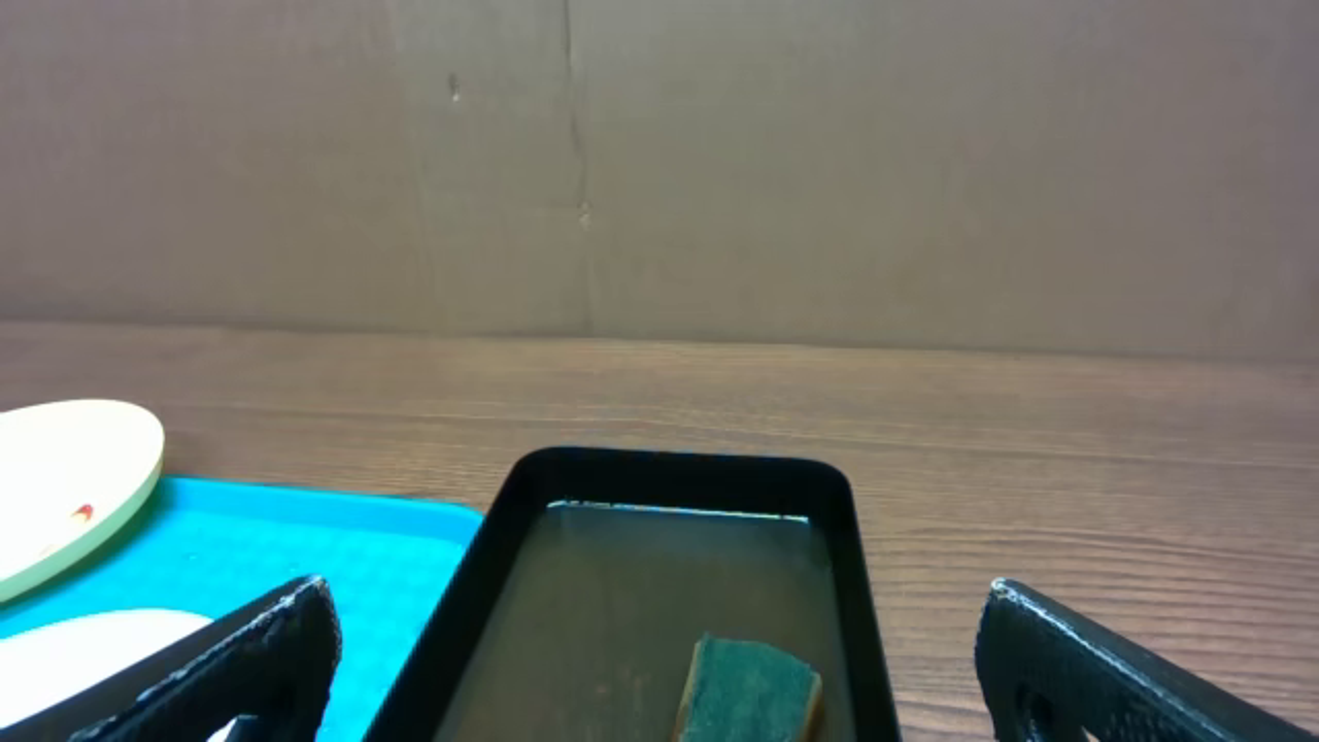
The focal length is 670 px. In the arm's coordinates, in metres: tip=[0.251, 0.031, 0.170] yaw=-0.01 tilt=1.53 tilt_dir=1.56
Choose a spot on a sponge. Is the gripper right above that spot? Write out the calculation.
Sponge: at (753, 687)
Going straight down, the gripper lands: below the picture
Offset right in the picture ≈ 0.034 m
Offset up in the picture ≈ 0.103 m
Picture right, in the arm's axes = (cos(yaw), sin(yaw)) = (cos(-0.01), sin(-0.01)) = (1.000, -0.010)
Picture up, in the arm's axes = (-sin(yaw), cos(yaw)) = (0.010, 1.000)
Move = offset right · picture right + offset up · picture up = 0.034 · (1.000, -0.010) + 0.103 · (0.010, 1.000) = (0.035, 0.103) m
New position = tip + move = (0.251, 0.031) + (0.035, 0.103) = (0.286, 0.134) m
Distance to move = √(0.035² + 0.103²) = 0.109 m
Lined up (within 0.02 m)? 0.109 ≥ 0.02, so no
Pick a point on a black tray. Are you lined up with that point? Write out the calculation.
Black tray: at (644, 549)
Going straight down, the gripper lands: below the picture
Offset right in the picture ≈ -0.011 m
Offset up in the picture ≈ 0.215 m
Picture right, in the arm's axes = (cos(yaw), sin(yaw)) = (cos(-0.01), sin(-0.01)) = (1.000, -0.010)
Picture up, in the arm's axes = (-sin(yaw), cos(yaw)) = (0.010, 1.000)
Move = offset right · picture right + offset up · picture up = -0.011 · (1.000, -0.010) + 0.215 · (0.010, 1.000) = (-0.009, 0.215) m
New position = tip + move = (0.251, 0.031) + (-0.009, 0.215) = (0.242, 0.246) m
Distance to move = √((-0.009)² + 0.215²) = 0.215 m
Lined up (within 0.02 m)? 0.215 ≥ 0.02, so no
